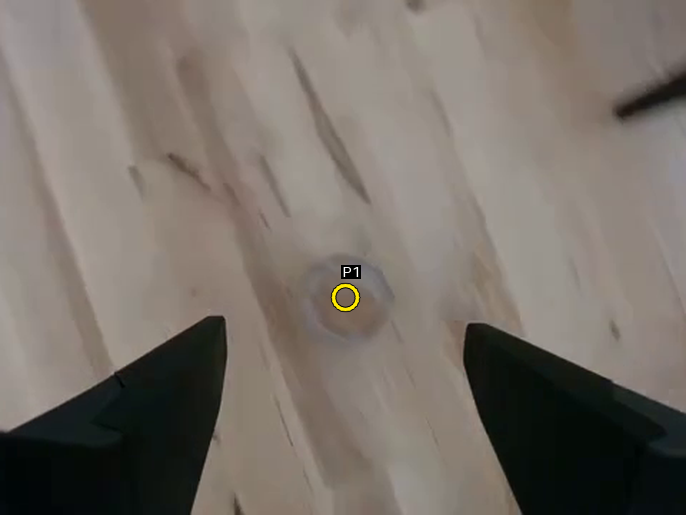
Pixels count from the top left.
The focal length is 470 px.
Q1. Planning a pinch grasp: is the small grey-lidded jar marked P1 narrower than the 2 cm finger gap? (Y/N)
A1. N.

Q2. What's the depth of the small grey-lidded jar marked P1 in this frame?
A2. Approx. 25.9 cm.

